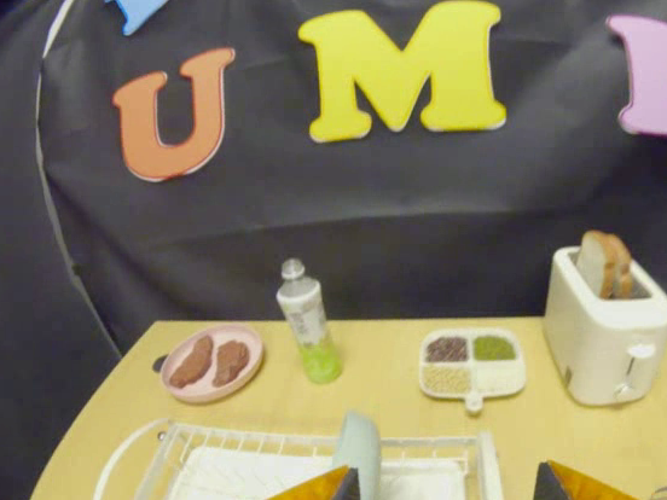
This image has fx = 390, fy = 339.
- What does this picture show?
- It shows a table set with kitchen items, including a toaster, a bottle, dishes and a dish rack, in front of a dark sheet with colourful letters.
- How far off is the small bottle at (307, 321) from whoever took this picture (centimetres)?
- About 54.0 centimeters
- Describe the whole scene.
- A light wooden table holds a pink dish with two brown pieces of food, a bottle, a divided dish with different contents, and a white toaster with bread in it. A white dish rack stands at the front, with the gripper's orange and black fingertips at the bottom edge. Behind the table hangs a dark sheet with large colourful letters on it.
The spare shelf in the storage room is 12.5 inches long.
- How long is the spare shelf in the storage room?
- The spare shelf is 12.5 inches long.
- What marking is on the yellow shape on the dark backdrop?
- It is the letter M.
